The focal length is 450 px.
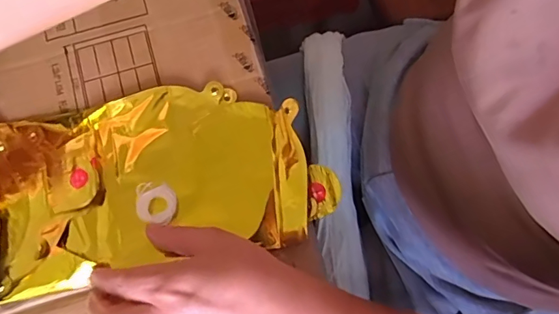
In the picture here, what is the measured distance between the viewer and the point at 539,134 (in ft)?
0.803

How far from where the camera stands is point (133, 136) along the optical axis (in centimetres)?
36.6

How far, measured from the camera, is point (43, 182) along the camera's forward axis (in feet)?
1.175

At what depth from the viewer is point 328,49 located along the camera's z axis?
58.5 centimetres

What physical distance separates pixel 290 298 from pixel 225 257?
0.160ft

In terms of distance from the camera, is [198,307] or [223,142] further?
[223,142]

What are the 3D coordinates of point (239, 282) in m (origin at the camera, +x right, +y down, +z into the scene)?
(-0.025, 0.078, 0.280)

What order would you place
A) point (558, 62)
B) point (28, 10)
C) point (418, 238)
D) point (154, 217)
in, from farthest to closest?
point (418, 238)
point (154, 217)
point (28, 10)
point (558, 62)

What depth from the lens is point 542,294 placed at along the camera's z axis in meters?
0.399

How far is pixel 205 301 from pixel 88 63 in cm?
23.4

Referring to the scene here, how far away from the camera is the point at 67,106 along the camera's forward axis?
37.7cm

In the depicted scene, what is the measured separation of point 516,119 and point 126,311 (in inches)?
10.44

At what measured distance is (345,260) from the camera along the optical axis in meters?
0.505

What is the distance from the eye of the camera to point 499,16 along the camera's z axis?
0.816 feet

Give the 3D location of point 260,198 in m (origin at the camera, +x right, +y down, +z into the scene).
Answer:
(-0.015, 0.032, 0.356)

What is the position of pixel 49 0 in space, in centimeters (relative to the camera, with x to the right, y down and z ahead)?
(-13.8, -9.4, 27.3)

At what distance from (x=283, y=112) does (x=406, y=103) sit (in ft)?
0.532

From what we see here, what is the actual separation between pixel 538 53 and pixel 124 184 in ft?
0.974

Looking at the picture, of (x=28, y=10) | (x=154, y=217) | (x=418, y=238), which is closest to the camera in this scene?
(x=28, y=10)

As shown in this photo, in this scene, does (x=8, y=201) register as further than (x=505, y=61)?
Yes

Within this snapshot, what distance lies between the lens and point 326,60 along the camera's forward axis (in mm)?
568

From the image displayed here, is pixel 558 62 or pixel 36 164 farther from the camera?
pixel 36 164

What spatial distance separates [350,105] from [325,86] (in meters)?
0.038
